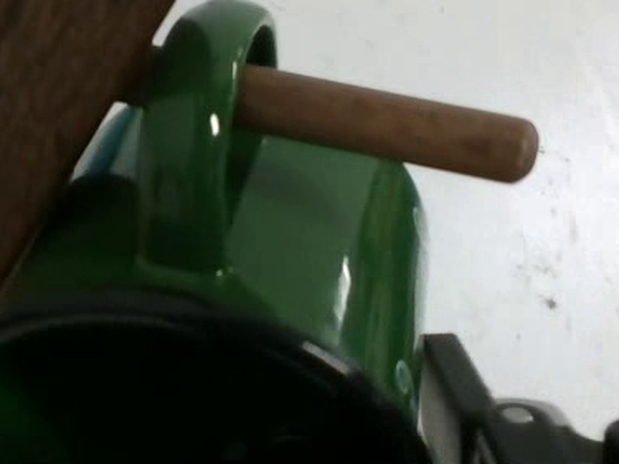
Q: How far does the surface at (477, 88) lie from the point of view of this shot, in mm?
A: 439 millimeters.
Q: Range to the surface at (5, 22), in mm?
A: 139 millimeters.
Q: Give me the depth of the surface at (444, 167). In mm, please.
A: 153 millimeters.
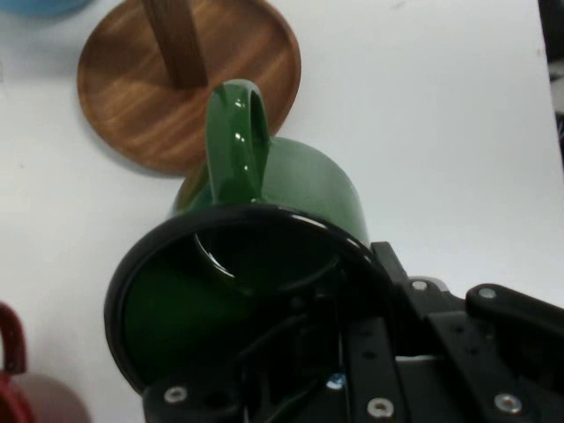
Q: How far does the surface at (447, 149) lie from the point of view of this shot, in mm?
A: 353 millimeters.
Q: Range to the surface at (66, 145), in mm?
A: 350 millimeters.
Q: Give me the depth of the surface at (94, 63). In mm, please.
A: 359 millimeters.
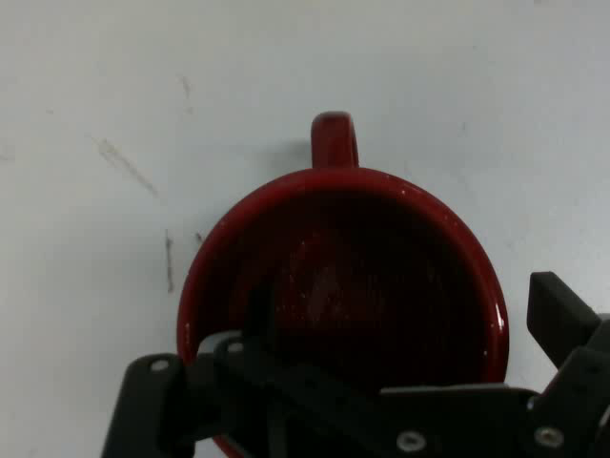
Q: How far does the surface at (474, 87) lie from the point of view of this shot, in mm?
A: 261 millimeters.
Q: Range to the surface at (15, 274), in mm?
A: 284 millimeters.
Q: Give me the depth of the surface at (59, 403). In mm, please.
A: 273 millimeters.
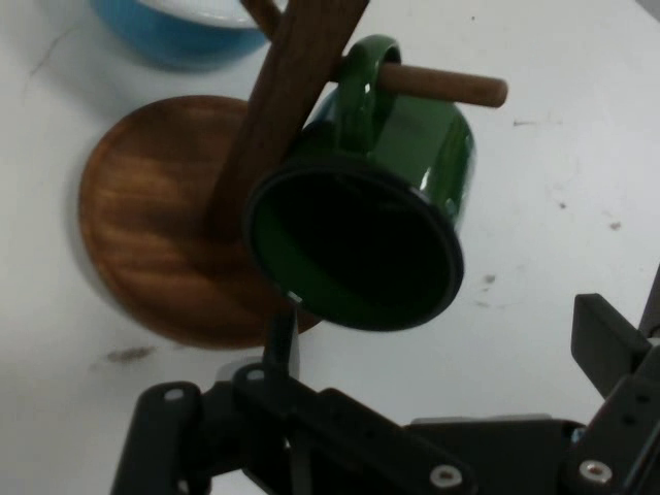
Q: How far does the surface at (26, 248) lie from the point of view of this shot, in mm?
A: 290 millimeters.
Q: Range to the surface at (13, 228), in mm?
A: 292 millimeters.
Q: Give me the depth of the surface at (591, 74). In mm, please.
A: 530 millimeters.
